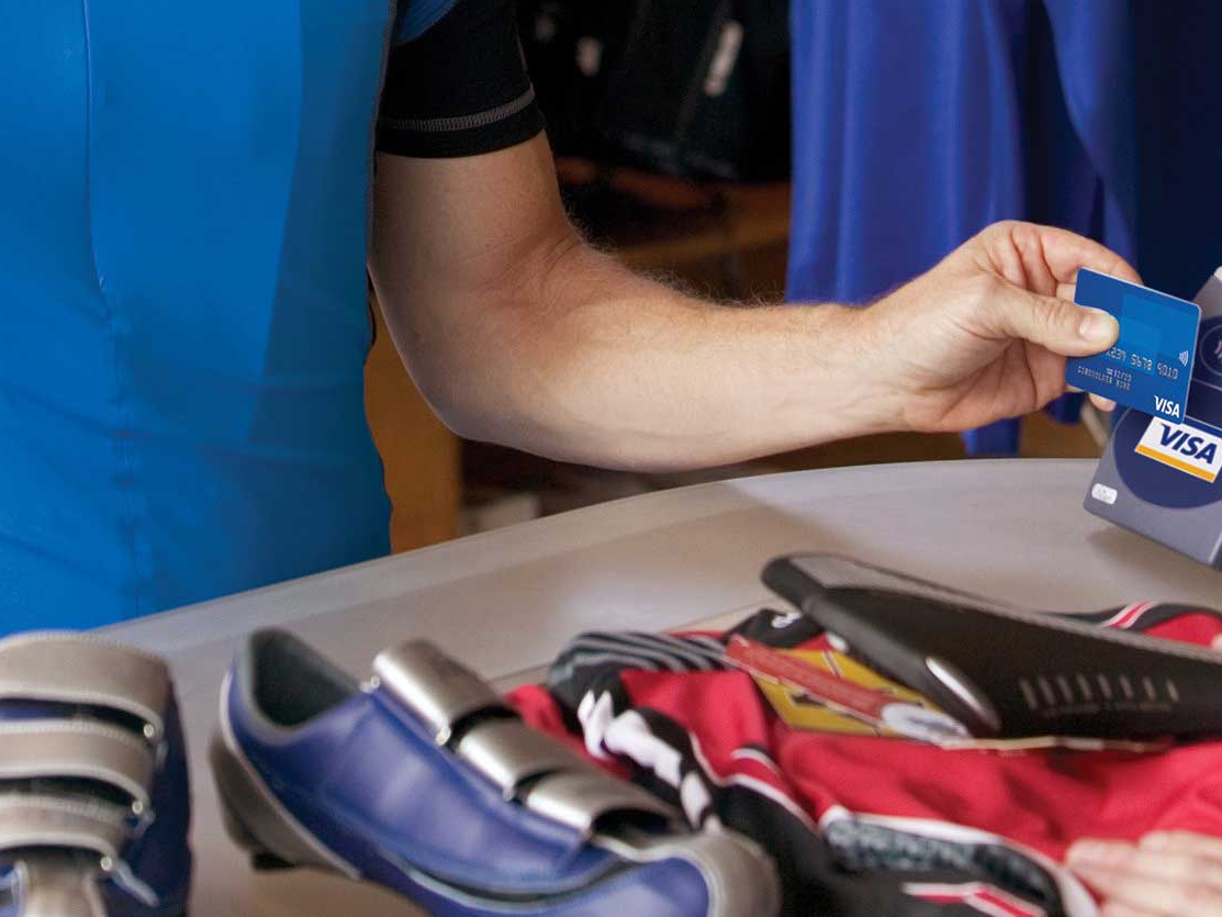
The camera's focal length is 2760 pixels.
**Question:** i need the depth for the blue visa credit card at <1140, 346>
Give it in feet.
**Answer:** It's about 4.0 feet away.

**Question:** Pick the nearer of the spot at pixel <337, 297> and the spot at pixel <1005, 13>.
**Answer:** It's the spot at pixel <337, 297>.

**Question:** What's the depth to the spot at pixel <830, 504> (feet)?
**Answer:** The camera is 4.3 feet from the spot at pixel <830, 504>.

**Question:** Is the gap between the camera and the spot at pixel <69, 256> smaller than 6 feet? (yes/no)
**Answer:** yes

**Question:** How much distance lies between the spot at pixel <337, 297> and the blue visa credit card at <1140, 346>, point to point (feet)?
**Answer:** It comes to 1.3 feet.

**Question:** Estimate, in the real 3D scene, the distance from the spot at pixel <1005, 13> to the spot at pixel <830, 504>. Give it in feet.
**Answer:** That's roughly 1.6 feet.

